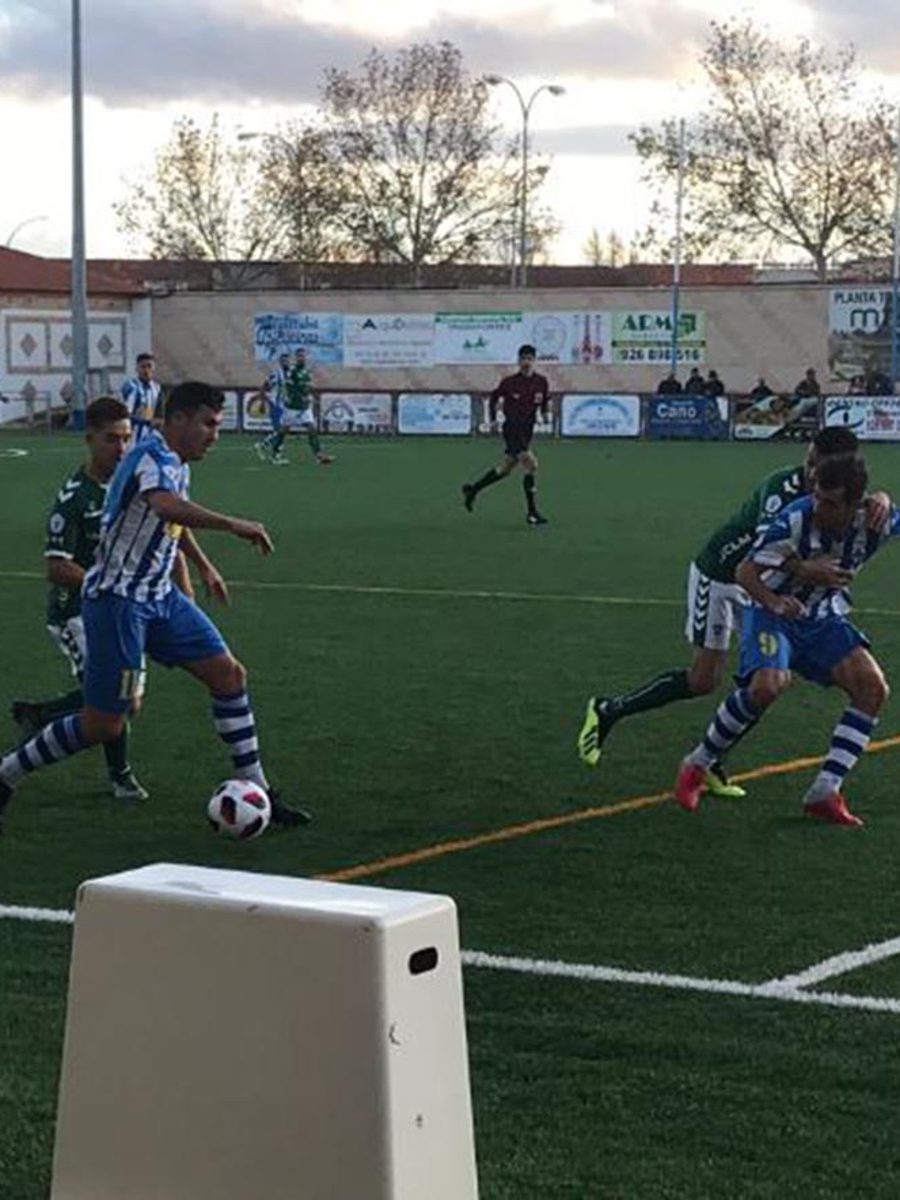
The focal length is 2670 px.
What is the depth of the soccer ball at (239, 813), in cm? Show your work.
Edge pixels: (206, 809), (272, 810)
Actual span ≈ 25.1 cm
Span in the image = √((272 - 206)² + (810 - 809)²) = 66 px
Depth = focal length × actual span / span in the image = 2670 × 25.1 / 66 = 1015.4 cm
